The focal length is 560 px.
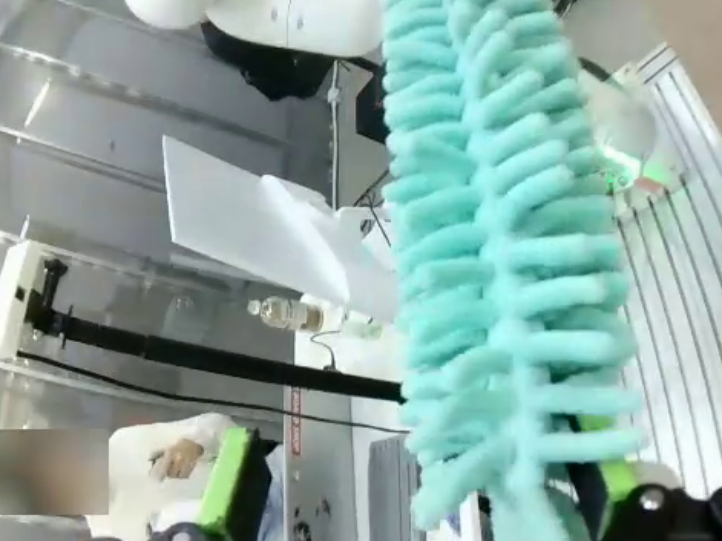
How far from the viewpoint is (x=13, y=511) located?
116.5cm

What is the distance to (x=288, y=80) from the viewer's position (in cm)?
251.8

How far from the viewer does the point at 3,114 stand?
249.0 centimetres

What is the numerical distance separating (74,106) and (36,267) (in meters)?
2.960

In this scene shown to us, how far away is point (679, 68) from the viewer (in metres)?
0.708

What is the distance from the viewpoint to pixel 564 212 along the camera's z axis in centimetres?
13.5

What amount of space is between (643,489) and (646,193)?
28.48 inches

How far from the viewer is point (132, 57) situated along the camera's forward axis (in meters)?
3.032

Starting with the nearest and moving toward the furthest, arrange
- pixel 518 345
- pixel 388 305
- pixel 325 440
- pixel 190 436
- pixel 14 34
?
pixel 518 345, pixel 388 305, pixel 325 440, pixel 190 436, pixel 14 34

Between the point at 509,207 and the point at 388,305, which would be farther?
the point at 388,305

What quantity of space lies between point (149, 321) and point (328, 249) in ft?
6.827

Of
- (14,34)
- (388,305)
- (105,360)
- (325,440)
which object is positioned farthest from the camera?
(14,34)

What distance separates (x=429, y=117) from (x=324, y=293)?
1.834 feet

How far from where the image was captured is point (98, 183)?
2.738m

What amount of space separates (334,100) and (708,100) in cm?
356.6

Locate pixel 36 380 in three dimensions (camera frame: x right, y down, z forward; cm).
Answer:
(-145.5, 49.6, 214.4)

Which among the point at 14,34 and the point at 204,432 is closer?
the point at 204,432

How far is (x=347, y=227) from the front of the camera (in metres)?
0.949

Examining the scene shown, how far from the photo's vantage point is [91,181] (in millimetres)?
2717

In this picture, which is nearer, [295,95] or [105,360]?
[105,360]

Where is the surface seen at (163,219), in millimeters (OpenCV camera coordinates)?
(-1089, -271, 2899)

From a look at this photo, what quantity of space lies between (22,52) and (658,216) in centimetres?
328.2

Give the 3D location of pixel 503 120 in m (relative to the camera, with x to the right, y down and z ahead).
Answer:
(0.040, -0.043, 0.149)
